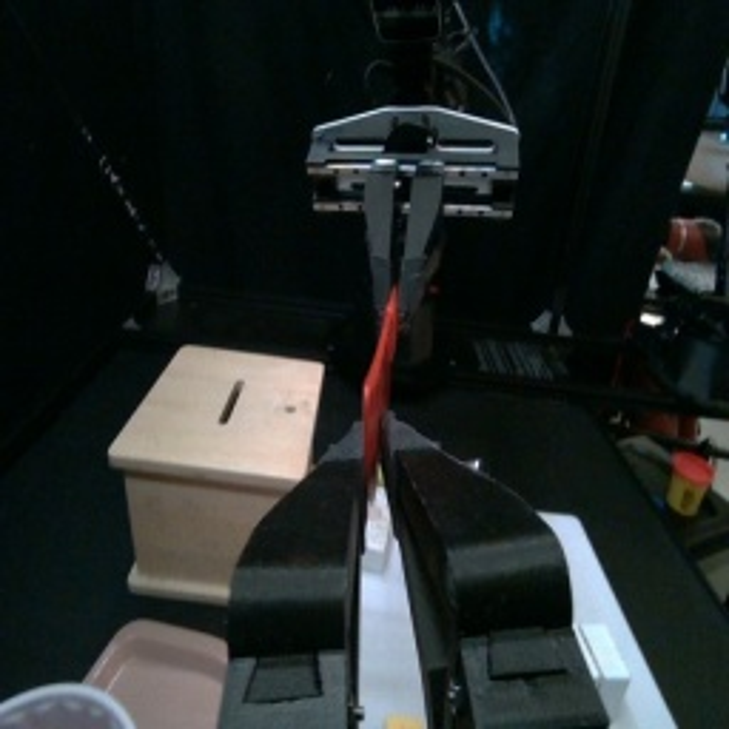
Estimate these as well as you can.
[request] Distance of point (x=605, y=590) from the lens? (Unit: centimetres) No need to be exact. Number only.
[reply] 42
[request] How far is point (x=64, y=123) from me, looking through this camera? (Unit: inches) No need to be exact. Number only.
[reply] 21
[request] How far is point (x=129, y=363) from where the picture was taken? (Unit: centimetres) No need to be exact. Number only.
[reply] 63
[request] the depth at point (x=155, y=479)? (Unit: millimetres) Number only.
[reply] 336
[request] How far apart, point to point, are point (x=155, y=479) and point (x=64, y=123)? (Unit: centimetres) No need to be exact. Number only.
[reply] 39
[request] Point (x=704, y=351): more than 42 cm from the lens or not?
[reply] Yes
